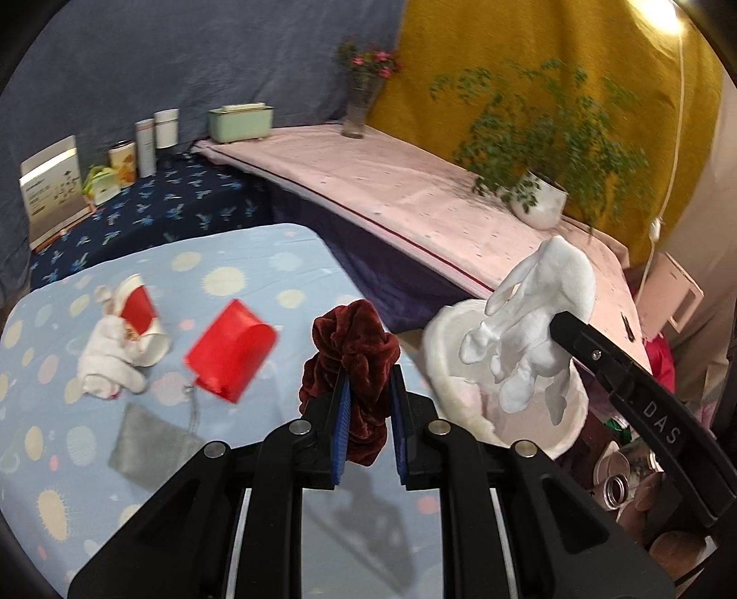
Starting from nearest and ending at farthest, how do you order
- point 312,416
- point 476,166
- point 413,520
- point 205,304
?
point 312,416, point 413,520, point 205,304, point 476,166

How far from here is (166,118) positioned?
0.574 meters

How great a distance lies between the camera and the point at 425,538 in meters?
0.178

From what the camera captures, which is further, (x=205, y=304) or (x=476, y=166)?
(x=476, y=166)

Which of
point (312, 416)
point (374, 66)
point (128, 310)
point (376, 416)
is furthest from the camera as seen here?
point (374, 66)

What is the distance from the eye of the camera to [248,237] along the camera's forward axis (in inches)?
17.32

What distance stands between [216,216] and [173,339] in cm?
49.2

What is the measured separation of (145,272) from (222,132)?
58.4 cm

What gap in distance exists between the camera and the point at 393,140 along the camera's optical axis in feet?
3.490

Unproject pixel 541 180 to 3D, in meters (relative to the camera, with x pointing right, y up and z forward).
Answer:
(0.449, 0.307, 0.592)

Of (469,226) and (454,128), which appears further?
(454,128)

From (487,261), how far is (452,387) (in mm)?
260

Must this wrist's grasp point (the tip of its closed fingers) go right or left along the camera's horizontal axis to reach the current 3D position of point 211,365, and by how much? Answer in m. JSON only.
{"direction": "left", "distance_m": 0.144}

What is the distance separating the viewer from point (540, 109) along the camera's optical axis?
503 mm

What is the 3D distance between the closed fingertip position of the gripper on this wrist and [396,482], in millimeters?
160

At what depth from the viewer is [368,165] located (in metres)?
0.736

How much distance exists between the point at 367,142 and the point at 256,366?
96.8 cm

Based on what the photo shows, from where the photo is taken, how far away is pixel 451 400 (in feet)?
0.905

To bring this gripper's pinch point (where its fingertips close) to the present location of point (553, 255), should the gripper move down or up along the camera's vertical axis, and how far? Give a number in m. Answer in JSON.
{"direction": "up", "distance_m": 0.060}

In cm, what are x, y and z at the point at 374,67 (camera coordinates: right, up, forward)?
(1.7, 85.1, 78.8)

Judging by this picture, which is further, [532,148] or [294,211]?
[294,211]

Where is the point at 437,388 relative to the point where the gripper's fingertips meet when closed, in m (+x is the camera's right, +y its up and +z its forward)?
(0.074, -0.063, 0.160)

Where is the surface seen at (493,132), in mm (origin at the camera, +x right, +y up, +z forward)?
(325, 435, 599)

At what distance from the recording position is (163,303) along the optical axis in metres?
0.300

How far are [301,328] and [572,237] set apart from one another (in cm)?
87.5

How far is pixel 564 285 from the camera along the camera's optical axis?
0.135 meters

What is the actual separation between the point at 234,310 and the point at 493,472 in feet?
0.870
